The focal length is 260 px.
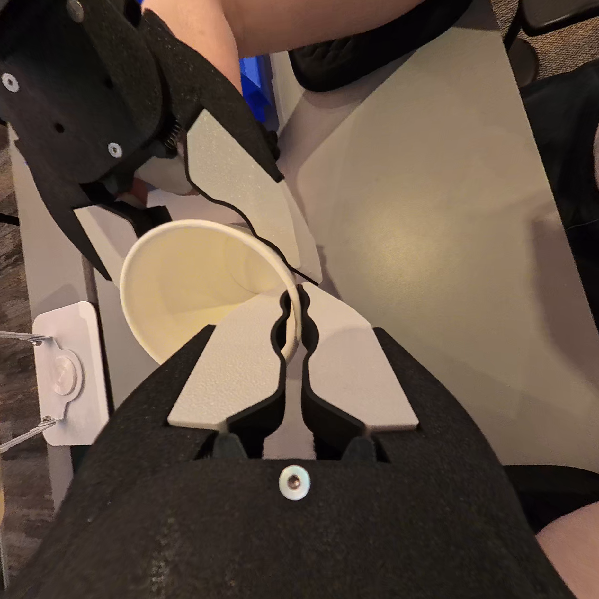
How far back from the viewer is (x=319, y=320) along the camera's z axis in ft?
0.33

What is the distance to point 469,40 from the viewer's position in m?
0.25

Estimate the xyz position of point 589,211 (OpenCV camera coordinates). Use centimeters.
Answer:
(34.4, -10.4, 31.0)

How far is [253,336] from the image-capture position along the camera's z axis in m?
0.09

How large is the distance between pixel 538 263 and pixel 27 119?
347 millimetres

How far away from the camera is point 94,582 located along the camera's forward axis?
0.123ft

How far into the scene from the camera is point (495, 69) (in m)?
0.24

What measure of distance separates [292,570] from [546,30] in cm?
55.6

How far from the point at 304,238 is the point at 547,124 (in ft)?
1.35

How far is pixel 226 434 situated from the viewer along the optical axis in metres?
0.06

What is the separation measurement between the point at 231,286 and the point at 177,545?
125 mm

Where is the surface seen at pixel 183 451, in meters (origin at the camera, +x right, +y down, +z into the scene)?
(-0.026, 0.034, 0.057)

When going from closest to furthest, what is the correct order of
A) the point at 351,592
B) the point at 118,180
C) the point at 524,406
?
the point at 351,592 < the point at 118,180 < the point at 524,406

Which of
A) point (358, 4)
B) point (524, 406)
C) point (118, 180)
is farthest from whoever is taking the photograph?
point (524, 406)

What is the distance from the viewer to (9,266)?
5.730ft

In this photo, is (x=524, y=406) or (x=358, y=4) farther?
(x=524, y=406)

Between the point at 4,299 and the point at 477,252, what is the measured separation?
2.67m

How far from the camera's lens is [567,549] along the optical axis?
0.20 metres

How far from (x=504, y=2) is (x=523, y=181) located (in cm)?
117.1

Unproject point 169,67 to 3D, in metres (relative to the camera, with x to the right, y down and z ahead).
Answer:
(-0.050, -0.089, 0.099)

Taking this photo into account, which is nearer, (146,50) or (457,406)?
(457,406)

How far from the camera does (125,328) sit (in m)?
0.39
